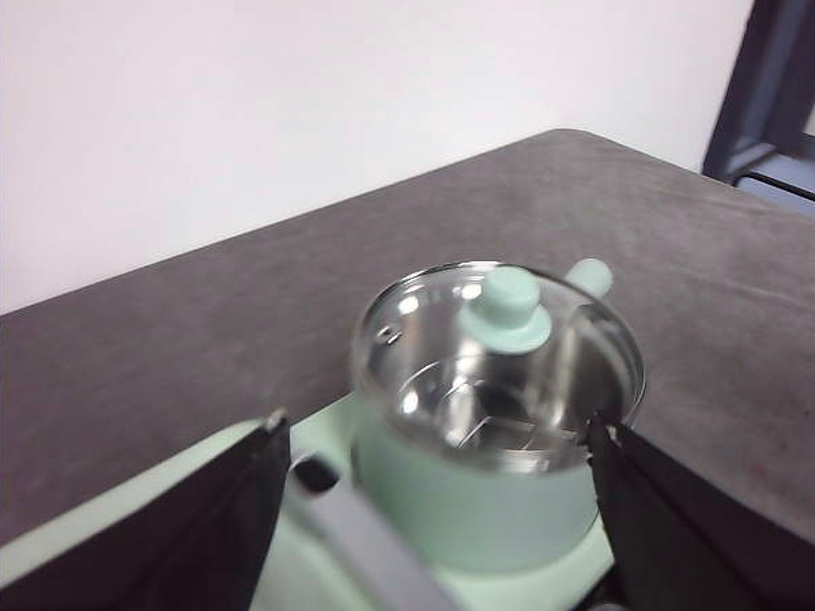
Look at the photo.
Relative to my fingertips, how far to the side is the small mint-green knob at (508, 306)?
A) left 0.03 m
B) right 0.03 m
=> B) right 0.03 m
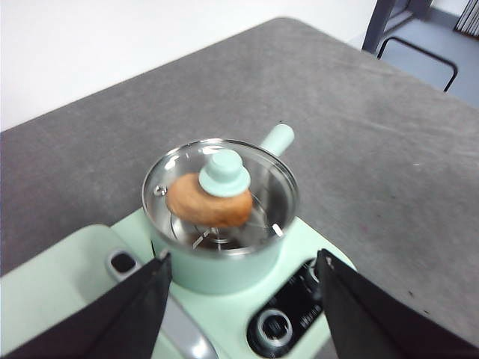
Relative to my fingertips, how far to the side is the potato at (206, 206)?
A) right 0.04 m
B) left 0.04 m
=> B) left 0.04 m
